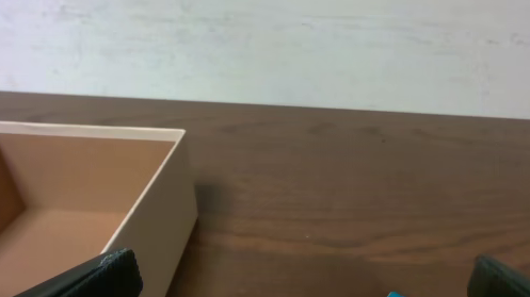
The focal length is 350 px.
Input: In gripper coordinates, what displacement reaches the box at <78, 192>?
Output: left 22.1 centimeters; down 10.5 centimeters; forward 22.2 centimeters
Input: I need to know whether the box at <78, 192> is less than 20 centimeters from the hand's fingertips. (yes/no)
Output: no
